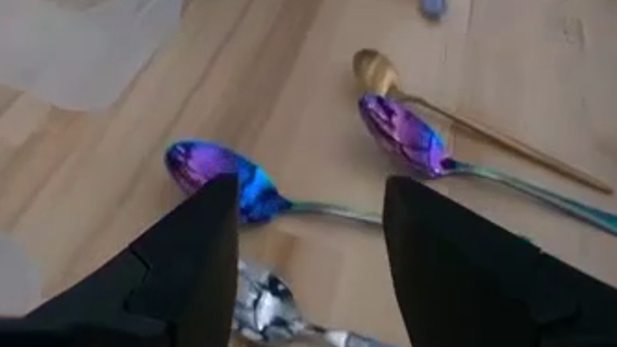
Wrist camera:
Question: Shifting my gaze from the gold spoon located at (377, 73) to the silver spoon located at (269, 321) in this shot, do my eyes move right or left?
Answer: left

Question: To move the view from the gold spoon located at (377, 73) over to the silver spoon located at (269, 321), should the frame pan left or right?
Answer: left

Question: Using the usual image convention with the origin at the top-left corner, which has a greater row index: the silver spoon located at (269, 321) or the gold spoon located at (377, 73)?
Answer: the silver spoon

